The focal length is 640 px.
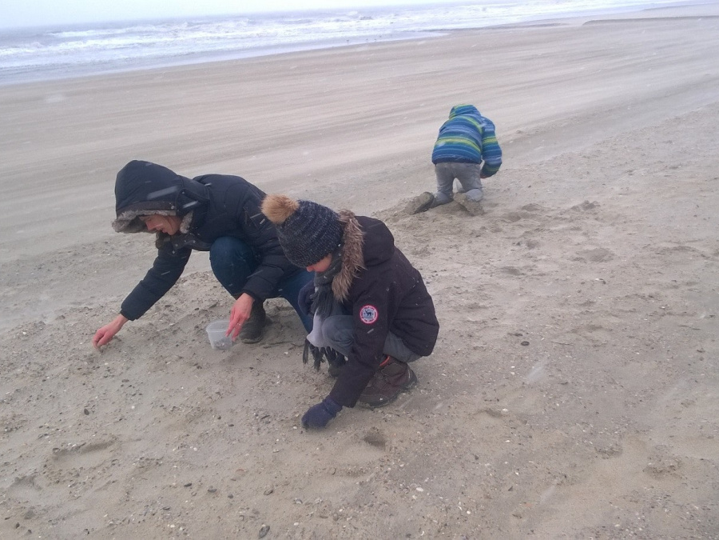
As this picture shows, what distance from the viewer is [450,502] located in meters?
2.62

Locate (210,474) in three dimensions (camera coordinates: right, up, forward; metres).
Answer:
(-0.67, -0.92, 2.96)

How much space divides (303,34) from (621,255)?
32.5 m

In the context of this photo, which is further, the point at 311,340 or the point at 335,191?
the point at 335,191

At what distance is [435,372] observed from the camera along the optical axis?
350 centimetres

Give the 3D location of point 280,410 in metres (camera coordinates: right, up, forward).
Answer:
(-0.40, -0.72, 3.35)

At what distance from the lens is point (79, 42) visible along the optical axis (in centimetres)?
3564

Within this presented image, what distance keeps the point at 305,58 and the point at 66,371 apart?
17.6m

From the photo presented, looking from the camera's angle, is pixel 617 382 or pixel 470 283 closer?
pixel 617 382

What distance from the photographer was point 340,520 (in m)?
2.60

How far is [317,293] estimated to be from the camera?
126 inches

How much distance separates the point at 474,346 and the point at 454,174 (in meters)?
2.67

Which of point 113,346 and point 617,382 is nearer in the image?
point 617,382

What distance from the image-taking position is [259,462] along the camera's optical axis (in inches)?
118

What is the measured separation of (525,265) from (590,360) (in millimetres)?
1310

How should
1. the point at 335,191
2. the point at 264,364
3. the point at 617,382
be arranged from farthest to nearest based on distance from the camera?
1. the point at 335,191
2. the point at 264,364
3. the point at 617,382

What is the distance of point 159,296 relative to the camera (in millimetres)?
3974

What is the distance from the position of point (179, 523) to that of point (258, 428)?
2.10 ft

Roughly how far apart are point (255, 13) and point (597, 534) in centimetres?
8016

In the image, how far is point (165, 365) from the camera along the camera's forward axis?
12.9ft

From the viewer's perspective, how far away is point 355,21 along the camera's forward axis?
147 ft

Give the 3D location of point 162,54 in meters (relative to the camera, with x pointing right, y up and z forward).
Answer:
(-7.75, 8.52, 25.94)

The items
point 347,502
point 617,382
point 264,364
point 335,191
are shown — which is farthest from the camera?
point 335,191
